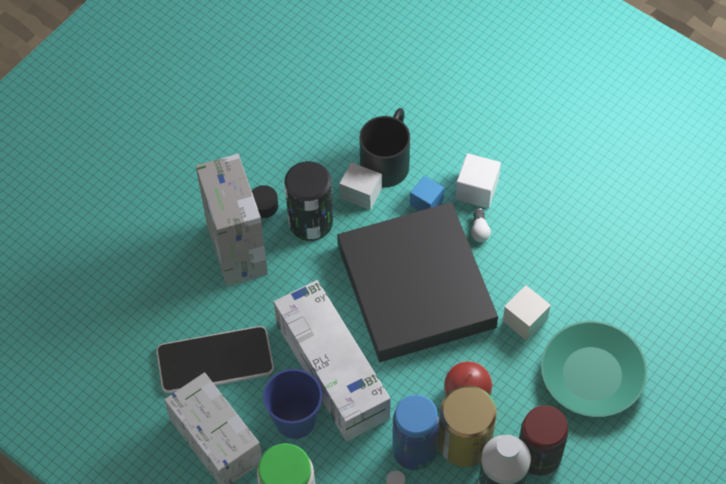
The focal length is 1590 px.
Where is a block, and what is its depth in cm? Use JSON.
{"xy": [426, 194], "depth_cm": 232.3}
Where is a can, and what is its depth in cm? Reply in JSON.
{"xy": [466, 425], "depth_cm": 206.4}
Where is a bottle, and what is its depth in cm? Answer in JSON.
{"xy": [504, 461], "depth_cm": 203.3}
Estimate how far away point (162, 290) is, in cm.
229.1
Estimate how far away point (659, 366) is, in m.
2.223
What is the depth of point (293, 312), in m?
2.192
